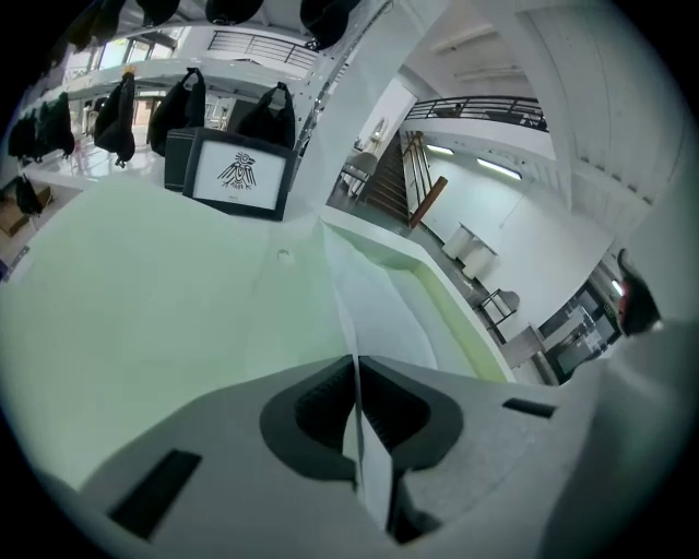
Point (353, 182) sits 258 cm from the camera.
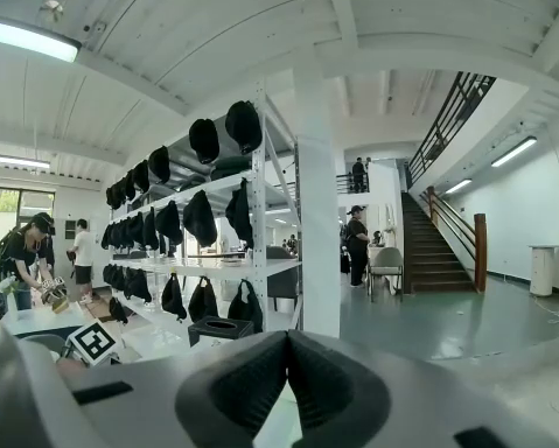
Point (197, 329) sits 48 cm from the camera.
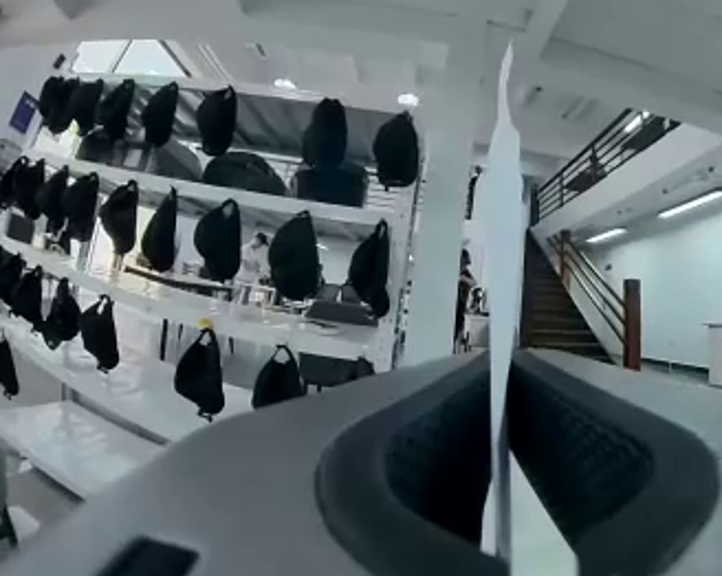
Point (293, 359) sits 108 cm from the camera.
